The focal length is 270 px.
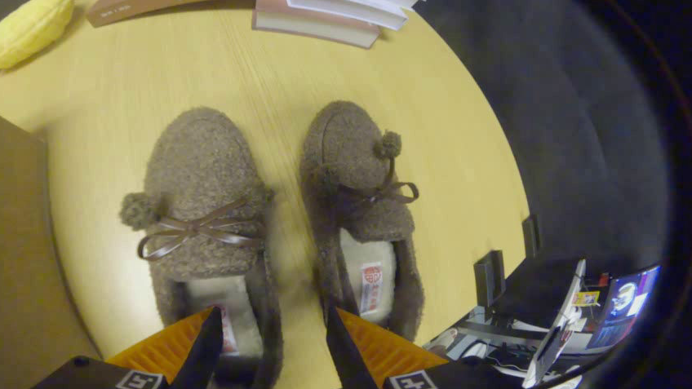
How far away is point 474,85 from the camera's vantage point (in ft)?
1.45

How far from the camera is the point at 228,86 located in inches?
8.99

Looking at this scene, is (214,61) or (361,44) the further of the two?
(361,44)

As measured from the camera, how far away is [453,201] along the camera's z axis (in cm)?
31.8

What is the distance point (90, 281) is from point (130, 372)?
0.16m

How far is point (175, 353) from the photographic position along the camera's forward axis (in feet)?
0.24

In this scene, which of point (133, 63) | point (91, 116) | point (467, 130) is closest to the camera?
point (91, 116)

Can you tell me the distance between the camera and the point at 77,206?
13.8 centimetres

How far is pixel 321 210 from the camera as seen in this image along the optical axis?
17.8cm

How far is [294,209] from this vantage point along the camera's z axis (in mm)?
226

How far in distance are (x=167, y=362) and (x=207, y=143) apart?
0.14 meters

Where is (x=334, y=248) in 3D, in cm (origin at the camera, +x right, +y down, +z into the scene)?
(-0.7, 4.1, 17.4)

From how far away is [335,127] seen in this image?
0.631 ft

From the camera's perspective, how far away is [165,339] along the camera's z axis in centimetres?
8.3

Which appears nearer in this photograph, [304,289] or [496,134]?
[304,289]

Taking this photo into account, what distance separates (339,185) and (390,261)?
78 millimetres

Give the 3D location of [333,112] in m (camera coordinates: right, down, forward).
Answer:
(-0.007, -0.073, 0.200)

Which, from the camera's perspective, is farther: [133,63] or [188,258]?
[133,63]

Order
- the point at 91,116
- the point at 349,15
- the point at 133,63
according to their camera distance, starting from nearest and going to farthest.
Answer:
the point at 91,116 → the point at 133,63 → the point at 349,15

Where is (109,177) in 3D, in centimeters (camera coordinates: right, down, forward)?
(-19.3, -2.1, 15.9)

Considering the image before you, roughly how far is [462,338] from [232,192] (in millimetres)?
1596

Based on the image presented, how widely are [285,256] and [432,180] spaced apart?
198mm

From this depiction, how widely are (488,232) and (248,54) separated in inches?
15.78
